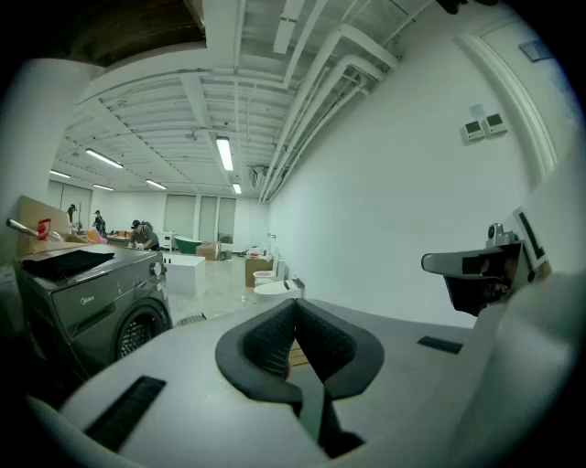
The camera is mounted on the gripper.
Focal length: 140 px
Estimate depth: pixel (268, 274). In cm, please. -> 267 cm.
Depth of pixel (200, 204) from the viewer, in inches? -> 198 in.
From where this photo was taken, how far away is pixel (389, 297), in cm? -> 67 cm.
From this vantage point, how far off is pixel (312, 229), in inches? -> 72 in.
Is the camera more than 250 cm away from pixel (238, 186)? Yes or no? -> Yes.
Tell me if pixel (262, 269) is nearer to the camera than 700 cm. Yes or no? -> Yes.
